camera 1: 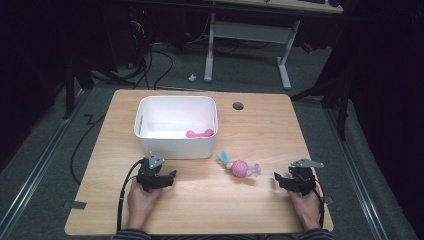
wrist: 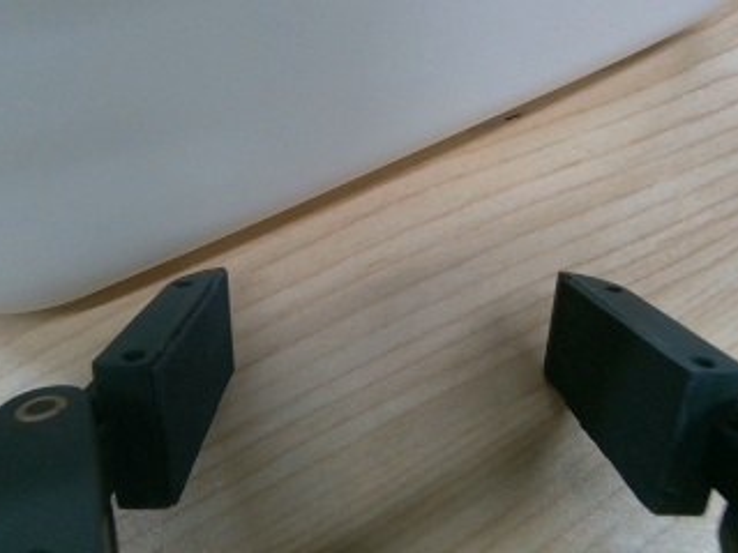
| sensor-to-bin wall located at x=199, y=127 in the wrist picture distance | 8.6 cm |
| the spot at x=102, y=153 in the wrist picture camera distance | 8.2 cm |
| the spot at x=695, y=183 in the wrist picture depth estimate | 13.5 cm |
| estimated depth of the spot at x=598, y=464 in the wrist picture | 9.8 cm |
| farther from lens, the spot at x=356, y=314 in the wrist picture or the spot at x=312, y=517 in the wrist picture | The spot at x=356, y=314 in the wrist picture |
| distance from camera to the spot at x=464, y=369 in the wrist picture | 10.7 cm |
